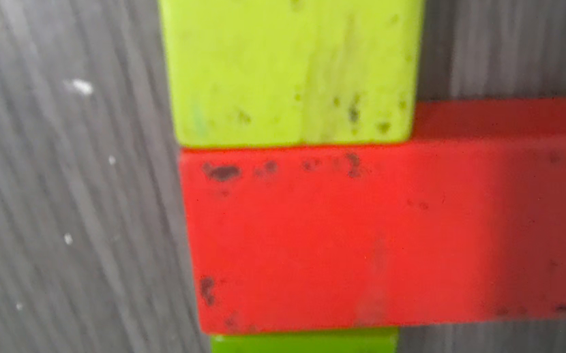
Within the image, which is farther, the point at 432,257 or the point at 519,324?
the point at 519,324

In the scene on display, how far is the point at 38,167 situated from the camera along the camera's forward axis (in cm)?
7.5

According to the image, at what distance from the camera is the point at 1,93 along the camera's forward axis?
0.229ft

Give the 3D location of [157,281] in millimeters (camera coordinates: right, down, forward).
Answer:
(-23, 17, 86)

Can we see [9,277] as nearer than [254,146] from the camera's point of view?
No

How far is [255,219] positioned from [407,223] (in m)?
0.021

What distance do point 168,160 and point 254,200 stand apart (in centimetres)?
2.1

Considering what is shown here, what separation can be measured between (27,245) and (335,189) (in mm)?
56

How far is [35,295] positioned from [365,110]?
0.225ft

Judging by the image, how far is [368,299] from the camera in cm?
6.8

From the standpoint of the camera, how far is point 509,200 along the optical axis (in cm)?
6.2

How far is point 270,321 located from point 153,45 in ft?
0.136

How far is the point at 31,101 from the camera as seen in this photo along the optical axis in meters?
0.070

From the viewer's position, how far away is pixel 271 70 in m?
0.055

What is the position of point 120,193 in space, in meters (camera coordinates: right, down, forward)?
(-0.027, 0.002, 0.078)

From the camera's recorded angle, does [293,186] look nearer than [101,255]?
Yes

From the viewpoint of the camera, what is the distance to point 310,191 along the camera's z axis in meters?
0.060

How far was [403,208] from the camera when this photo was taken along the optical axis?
2.43 inches

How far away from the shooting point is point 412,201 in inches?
2.42

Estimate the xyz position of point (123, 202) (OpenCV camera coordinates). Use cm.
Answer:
(-2.6, 0.4, 7.9)
